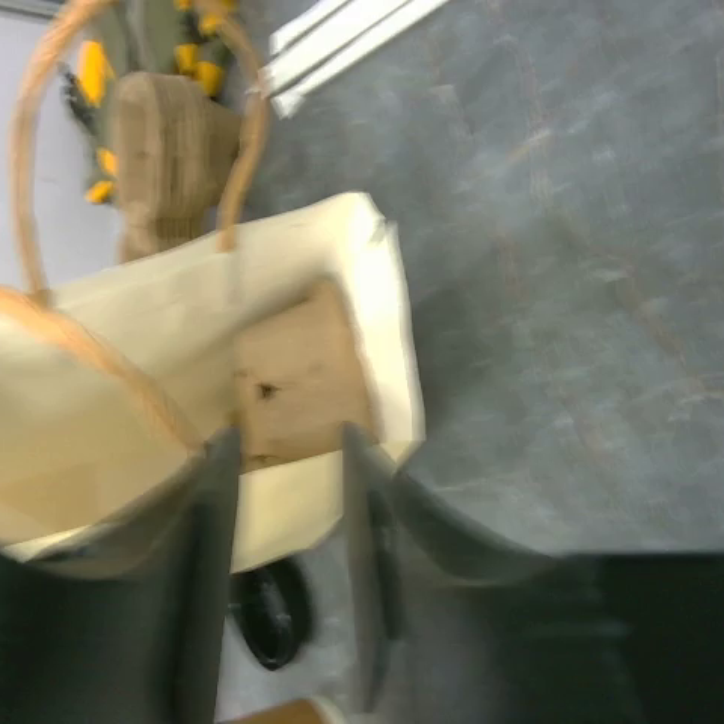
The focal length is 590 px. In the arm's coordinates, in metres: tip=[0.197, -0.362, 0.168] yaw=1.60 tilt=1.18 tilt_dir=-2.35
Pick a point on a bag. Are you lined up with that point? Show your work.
Bag: at (49, 456)
Spot straight below the gripper: (634, 380)
Gap right in the image ≈ -0.129 m
Gap up in the image ≈ -0.033 m
Image right, in the arm's axes = (cos(yaw), sin(yaw)) = (cos(1.60), sin(1.60)) = (-0.029, 1.000)
Image up, in the arm's axes = (-sin(yaw), cos(yaw)) = (-1.000, -0.029)
Move = gap right × image right + gap up × image up = -0.129 × (-0.029, 1.000) + (-0.033) × (-1.000, -0.029) = (0.037, -0.128) m
New position = tip + move = (0.197, -0.362) + (0.037, -0.128) = (0.234, -0.490) m
Length of the move = √(0.037² + (-0.128)²) = 0.133 m
Lined up (within 0.02 m)? 0.133 ≥ 0.02, so no
